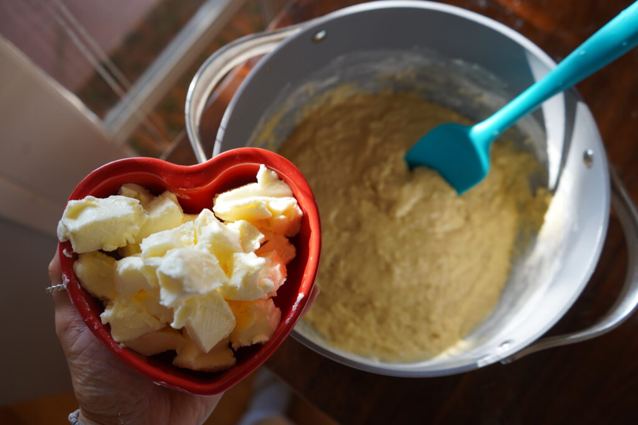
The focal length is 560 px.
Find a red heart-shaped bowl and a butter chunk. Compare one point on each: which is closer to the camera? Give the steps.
Red heart-shaped bowl: pixel (194, 201), depth: about 30.7 cm
Butter chunk: pixel (101, 223), depth: about 25.9 cm
Comparison: 25.9 < 30.7
Answer: butter chunk
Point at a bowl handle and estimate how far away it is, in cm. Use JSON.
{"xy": [220, 71], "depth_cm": 37.1}
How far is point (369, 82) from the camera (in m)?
0.479
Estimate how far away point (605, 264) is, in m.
0.434
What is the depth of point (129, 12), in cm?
52.8
